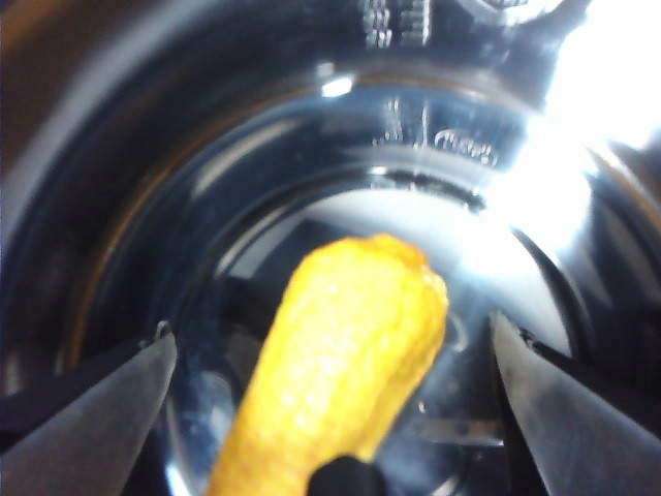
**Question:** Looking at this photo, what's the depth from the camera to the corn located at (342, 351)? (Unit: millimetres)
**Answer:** approximately 104 millimetres

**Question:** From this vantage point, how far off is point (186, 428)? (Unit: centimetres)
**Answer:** approximately 16.3 centimetres

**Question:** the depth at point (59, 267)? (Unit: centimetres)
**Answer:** approximately 13.5 centimetres

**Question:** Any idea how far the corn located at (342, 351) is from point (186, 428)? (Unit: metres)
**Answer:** approximately 0.089 metres

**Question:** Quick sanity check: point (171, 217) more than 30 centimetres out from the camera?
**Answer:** no

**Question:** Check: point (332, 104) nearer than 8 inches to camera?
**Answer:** yes

